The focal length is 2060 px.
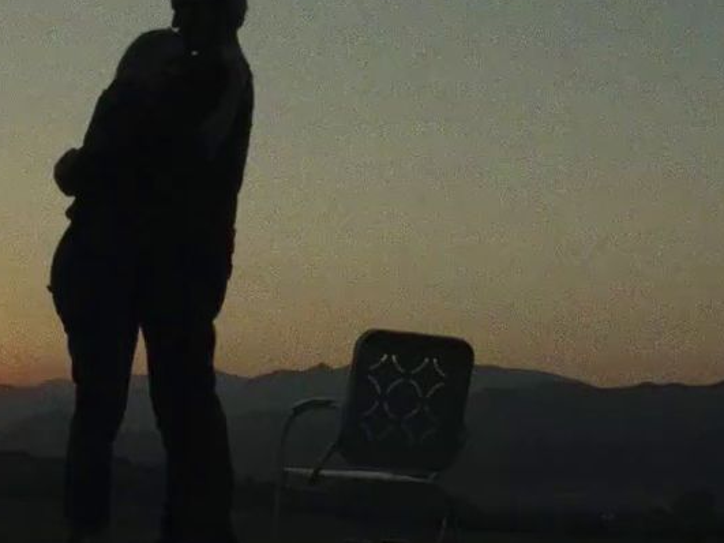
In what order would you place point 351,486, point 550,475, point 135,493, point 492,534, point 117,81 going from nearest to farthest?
point 117,81, point 351,486, point 492,534, point 135,493, point 550,475

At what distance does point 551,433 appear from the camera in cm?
7714

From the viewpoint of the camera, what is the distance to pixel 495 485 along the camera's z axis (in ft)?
220

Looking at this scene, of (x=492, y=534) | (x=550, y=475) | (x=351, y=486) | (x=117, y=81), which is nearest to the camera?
(x=117, y=81)

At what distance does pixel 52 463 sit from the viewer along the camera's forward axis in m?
16.6

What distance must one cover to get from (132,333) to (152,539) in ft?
10.0

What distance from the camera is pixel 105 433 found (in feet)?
20.7

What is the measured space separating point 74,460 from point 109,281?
59 centimetres

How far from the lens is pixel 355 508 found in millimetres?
15195

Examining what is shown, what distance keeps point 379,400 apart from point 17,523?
2.73 m

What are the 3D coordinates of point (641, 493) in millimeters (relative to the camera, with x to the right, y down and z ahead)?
(8480, 6722, 62763)

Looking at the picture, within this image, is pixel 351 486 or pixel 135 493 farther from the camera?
pixel 135 493

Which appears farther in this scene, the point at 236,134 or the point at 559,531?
the point at 559,531

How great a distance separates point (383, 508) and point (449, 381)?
498 centimetres

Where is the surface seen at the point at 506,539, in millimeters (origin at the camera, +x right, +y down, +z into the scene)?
(820, 1521, 11739)

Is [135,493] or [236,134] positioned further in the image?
[135,493]

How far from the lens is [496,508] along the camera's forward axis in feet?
48.5

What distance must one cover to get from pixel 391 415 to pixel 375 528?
4.54 metres

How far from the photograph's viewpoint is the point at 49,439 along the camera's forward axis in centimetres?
5605

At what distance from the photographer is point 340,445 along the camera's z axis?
817cm

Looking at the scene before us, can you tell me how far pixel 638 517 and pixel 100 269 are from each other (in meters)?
8.32

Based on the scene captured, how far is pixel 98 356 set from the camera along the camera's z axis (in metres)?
6.19

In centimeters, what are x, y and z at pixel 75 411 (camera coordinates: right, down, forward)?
(-88, 43, 635)
